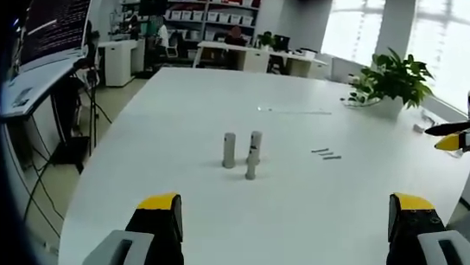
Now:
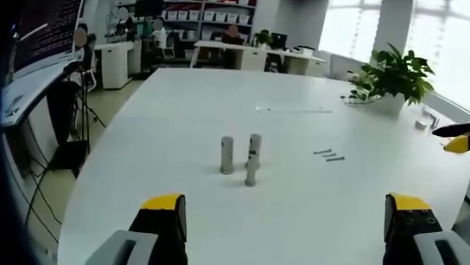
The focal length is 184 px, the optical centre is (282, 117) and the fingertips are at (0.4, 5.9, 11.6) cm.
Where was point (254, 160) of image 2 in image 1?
[255, 155]
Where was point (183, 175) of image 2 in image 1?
[185, 171]
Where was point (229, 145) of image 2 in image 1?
[231, 141]
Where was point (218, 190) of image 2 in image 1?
[219, 185]
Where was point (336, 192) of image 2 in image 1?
[333, 189]
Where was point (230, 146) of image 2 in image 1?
[232, 142]
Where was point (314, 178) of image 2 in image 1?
[311, 175]
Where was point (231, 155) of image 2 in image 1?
[233, 150]
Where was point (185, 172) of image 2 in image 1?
[187, 168]
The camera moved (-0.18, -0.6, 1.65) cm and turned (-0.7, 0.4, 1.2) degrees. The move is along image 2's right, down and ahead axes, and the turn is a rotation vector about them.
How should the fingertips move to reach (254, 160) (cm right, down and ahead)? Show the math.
Same point in image 1: (255, 155)
Lens distortion: small
Corrected for the turn = (255, 155) rotated by (0.7, -0.4, -1.2) degrees = (255, 153)
Parallax in y = 153 - 160 = -7 px, too small to triangulate
Depth ~ 26.7 cm
Right of the camera ~ -4.2 cm
Down from the camera ~ 6.4 cm
Offset = (right, down, depth) - fingertips = (-4.2, 6.4, 26.7) - (0.4, 5.9, 11.6) = (-4.6, 0.5, 15.1) cm
Between the fingers? no
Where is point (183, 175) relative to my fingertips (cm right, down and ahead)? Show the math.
Same point in image 1: (185, 171)
Lens distortion: too large to triangulate
Depth ~ 26.6 cm
Right of the camera ~ -16.7 cm
Down from the camera ~ 9.8 cm
Offset = (right, down, depth) - fingertips = (-16.7, 9.8, 26.6) - (0.4, 5.9, 11.6) = (-17.1, 3.9, 15.0) cm
Between the fingers? no
